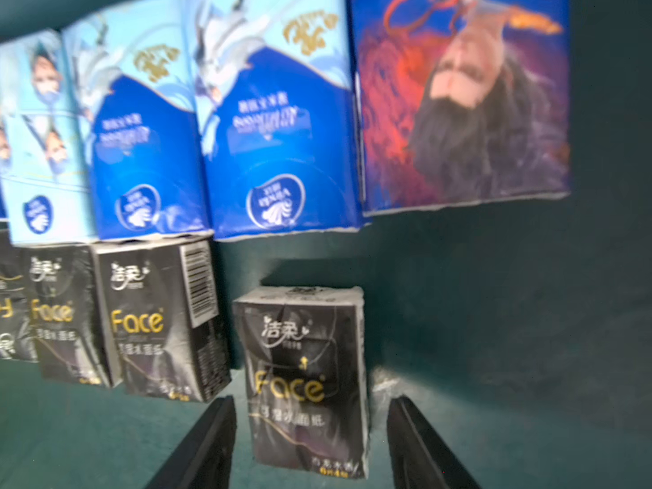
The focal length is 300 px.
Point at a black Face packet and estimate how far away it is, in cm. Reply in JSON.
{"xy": [299, 327], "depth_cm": 10.2}
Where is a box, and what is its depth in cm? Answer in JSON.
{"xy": [165, 336], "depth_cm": 11.7}
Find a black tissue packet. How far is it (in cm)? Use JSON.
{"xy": [58, 267], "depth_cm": 12.9}
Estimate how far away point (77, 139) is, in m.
0.116
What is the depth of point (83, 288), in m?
0.127
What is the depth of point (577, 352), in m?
0.102
